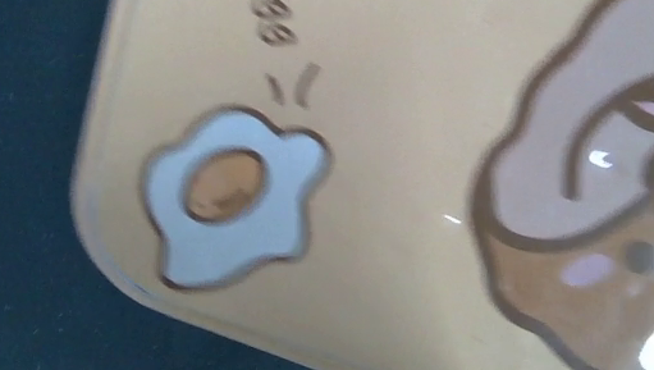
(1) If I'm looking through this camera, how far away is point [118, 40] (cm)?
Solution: That's 9.2 centimetres.
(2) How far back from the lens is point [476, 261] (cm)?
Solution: Around 9.3 centimetres.
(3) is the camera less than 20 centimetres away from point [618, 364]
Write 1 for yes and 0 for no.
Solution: 1
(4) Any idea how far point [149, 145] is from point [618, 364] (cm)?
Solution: Approximately 8.7 centimetres.
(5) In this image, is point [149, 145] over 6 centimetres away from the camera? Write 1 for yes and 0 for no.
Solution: 1
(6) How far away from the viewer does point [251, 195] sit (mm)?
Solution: The depth is 93 millimetres.
